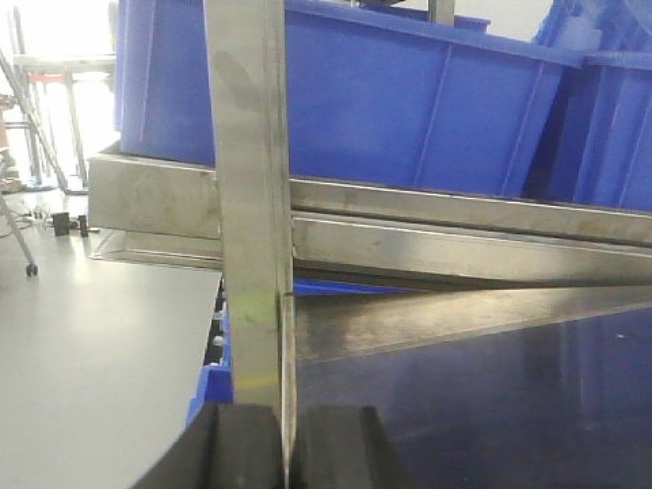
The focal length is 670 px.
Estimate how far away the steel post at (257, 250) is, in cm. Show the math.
Real size ≈ 6.0 cm
Edge pixels: (223, 252), (291, 250)
Apparent size = √((291 − 223)² + (252 − 250)²) = 68 px
Depth = focal length × real size ÷ apparent size = 670 × 6.0 ÷ 68 = 59.1 cm
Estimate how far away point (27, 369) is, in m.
2.023
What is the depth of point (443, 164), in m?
0.710
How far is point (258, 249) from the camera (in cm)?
59.7
